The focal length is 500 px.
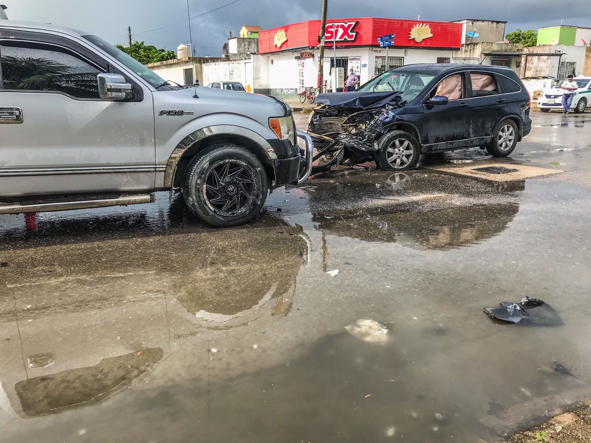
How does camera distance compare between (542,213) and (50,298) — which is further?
(542,213)

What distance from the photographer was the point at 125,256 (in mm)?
4512

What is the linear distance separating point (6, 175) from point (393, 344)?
3.69 metres

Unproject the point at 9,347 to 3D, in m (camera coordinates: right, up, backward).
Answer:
(-1.70, -0.75, -2.95)

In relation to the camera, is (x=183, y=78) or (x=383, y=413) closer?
(x=383, y=413)

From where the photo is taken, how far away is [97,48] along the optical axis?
15.3 ft

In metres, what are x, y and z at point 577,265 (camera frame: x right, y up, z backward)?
(2.41, -0.38, -4.23)

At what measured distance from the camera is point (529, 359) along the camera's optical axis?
2.85m

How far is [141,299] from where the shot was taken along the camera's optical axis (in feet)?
11.8

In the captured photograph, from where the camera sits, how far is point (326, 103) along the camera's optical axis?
880 cm

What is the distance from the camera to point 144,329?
124 inches

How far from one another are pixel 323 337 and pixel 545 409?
1245mm

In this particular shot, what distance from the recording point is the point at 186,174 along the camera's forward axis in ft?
16.7

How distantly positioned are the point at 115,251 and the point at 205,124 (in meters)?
1.51

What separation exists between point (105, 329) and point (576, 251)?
13.4 ft

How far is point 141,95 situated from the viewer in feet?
15.5

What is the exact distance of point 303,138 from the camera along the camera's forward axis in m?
6.33

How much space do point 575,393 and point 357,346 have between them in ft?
3.79

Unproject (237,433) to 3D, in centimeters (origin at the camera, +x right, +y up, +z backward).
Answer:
(-26, -96, -225)

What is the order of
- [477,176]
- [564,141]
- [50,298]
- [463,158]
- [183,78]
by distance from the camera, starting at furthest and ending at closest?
[183,78]
[564,141]
[463,158]
[477,176]
[50,298]

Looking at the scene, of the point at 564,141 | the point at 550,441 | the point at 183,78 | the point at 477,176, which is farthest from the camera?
the point at 183,78

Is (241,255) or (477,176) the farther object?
(477,176)

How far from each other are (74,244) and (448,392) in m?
3.78
